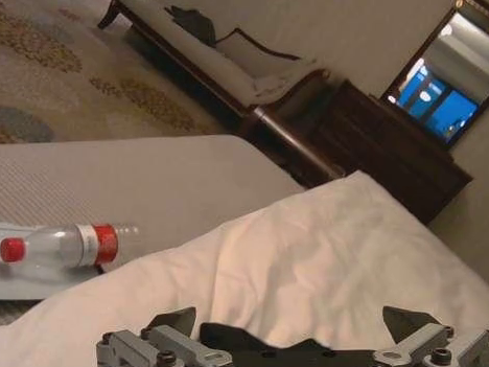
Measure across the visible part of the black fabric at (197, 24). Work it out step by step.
Real size ≈ 45.7 cm
Edge pixels: (172, 6), (216, 38)
Size in the image = √((216 − 172)² + (38 − 6)²) = 54 px
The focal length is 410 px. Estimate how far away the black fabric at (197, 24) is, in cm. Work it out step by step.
Depth = focal length × real size ÷ size in the image = 410 × 45.7 ÷ 54 = 347.0 cm
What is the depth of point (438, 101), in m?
3.222
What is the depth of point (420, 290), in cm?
94.8
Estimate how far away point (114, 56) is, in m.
2.950
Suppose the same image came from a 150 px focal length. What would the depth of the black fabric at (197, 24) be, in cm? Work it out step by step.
Depth = focal length × real size ÷ size in the image = 150 × 45.7 ÷ 54 = 126.9 cm
